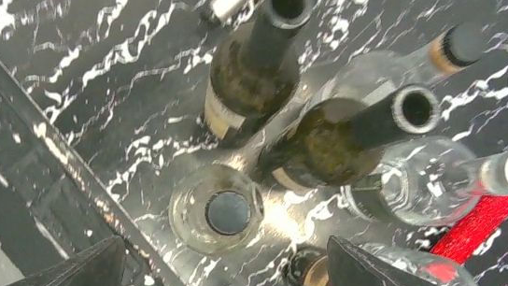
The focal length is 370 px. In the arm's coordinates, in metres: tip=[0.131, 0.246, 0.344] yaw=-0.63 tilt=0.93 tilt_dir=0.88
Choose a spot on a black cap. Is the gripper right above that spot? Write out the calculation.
Black cap: at (229, 207)
Spot straight below the gripper: (215, 236)
Offset right in the image ≈ 0.009 m
Offset up in the image ≈ 0.018 m
Image right, in the arm's axes = (cos(yaw), sin(yaw)) = (cos(-0.63), sin(-0.63)) = (0.808, -0.589)
Image up, in the arm's axes = (-sin(yaw), cos(yaw)) = (0.589, 0.808)
Move = offset right * image right + offset up * image up = 0.009 * (0.808, -0.589) + 0.018 * (0.589, 0.808) = (0.018, 0.009) m
New position = tip + move = (0.131, 0.246) + (0.018, 0.009) = (0.149, 0.255) m
Distance to move = sqrt(0.018^2 + 0.009^2) = 0.02012 m
Lined up (within 0.02 m)? 0.02012 >= 0.02, so no
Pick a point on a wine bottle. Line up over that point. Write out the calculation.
Wine bottle: at (334, 147)
Spot straight below the gripper: (215, 236)
Offset right in the image ≈ 0.094 m
Offset up in the image ≈ 0.066 m
Image right, in the arm's axes = (cos(yaw), sin(yaw)) = (cos(-0.63), sin(-0.63)) = (0.808, -0.589)
Image up, in the arm's axes = (-sin(yaw), cos(yaw)) = (0.589, 0.808)
Move = offset right * image right + offset up * image up = 0.094 * (0.808, -0.589) + 0.066 * (0.589, 0.808) = (0.115, -0.002) m
New position = tip + move = (0.131, 0.246) + (0.115, -0.002) = (0.246, 0.244) m
Distance to move = sqrt(0.115^2 + (-0.002)^2) = 0.115 m
Lined up before moving (within 0.02 m)? 0.115 >= 0.02, so no
